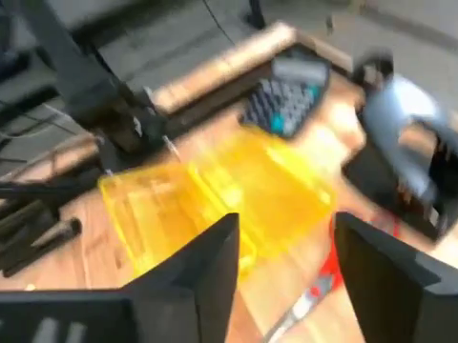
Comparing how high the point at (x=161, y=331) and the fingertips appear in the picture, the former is lower.
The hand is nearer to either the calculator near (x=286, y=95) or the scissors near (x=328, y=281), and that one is the scissors.
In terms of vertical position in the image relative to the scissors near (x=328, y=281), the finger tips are further up.
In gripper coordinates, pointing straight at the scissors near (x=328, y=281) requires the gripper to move down.
